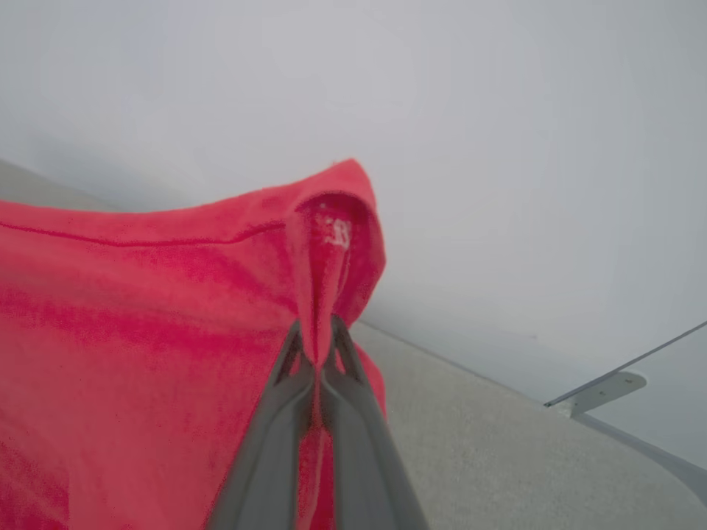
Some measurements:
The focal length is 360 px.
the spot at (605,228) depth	38 centimeters
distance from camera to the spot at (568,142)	33 centimeters
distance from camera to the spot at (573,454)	36 centimeters
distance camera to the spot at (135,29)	35 centimeters
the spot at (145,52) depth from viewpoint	37 centimeters
